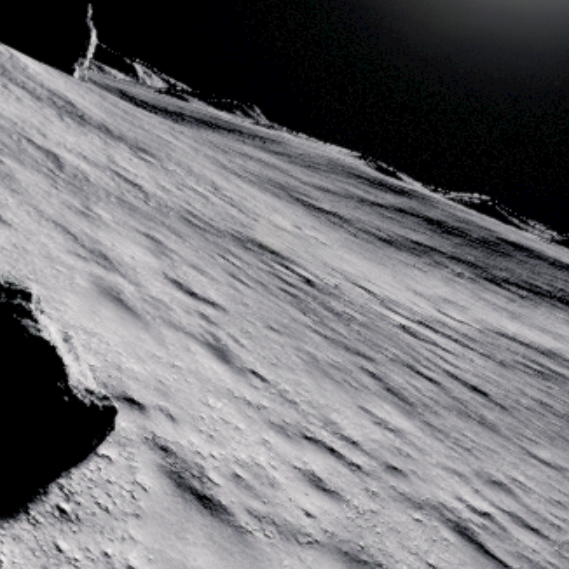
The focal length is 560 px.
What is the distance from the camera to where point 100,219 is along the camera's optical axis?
39.0 feet

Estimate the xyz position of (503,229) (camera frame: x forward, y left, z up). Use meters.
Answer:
(73.92, -25.98, 6.23)

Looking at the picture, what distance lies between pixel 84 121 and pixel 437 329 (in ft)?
63.8

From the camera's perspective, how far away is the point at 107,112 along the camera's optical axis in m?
35.2

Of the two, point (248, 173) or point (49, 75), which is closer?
point (49, 75)

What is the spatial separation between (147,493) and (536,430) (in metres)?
12.6

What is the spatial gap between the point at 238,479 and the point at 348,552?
126cm

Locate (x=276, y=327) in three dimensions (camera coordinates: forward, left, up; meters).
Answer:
(11.49, 0.22, -0.91)

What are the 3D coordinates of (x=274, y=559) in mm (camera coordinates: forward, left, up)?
(4564, 91, -2335)

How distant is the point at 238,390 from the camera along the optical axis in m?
7.51

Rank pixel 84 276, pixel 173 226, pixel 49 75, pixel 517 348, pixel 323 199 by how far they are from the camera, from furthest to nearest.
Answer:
pixel 323 199 → pixel 49 75 → pixel 517 348 → pixel 173 226 → pixel 84 276

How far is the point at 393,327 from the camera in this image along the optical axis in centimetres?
1796

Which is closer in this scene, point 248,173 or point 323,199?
point 248,173

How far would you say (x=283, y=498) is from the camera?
5577 mm

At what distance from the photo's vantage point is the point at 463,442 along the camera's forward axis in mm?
10776

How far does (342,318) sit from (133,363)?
9.80m

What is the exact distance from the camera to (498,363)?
793 inches

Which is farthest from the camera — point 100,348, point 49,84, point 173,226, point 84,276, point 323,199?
point 323,199

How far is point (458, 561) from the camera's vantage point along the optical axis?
643 cm

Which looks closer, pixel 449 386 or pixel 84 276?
pixel 84 276

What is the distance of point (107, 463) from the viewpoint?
174 inches

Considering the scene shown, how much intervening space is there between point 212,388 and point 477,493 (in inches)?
182

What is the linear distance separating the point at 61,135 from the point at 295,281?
1037cm
